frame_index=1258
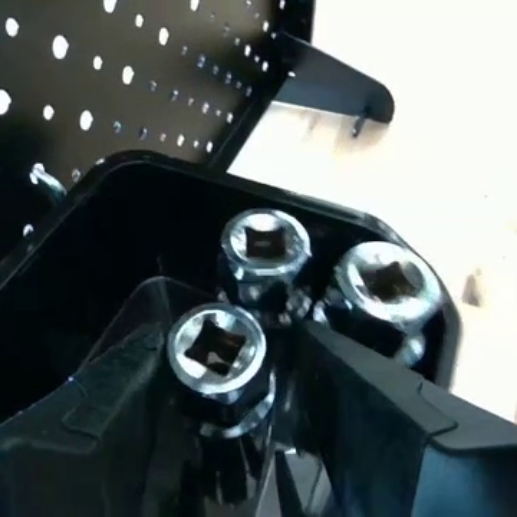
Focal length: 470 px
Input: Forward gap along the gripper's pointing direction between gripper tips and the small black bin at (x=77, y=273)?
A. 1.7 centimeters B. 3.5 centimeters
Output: B
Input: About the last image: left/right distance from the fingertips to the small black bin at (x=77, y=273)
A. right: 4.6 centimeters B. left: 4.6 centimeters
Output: B
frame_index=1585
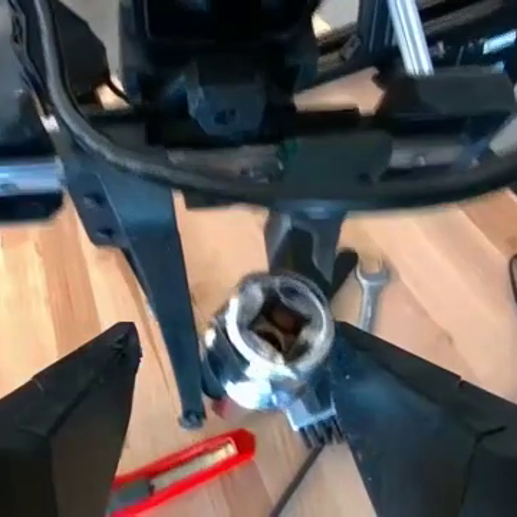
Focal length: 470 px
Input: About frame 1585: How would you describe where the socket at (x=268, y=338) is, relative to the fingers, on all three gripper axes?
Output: Right: 0.5 centimeters, up: 0.8 centimeters, back: 1.1 centimeters
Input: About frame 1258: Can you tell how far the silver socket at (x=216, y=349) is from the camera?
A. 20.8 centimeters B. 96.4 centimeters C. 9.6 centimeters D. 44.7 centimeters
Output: C
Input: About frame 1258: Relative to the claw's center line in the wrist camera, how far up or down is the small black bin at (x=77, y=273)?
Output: Up: 0.4 centimeters
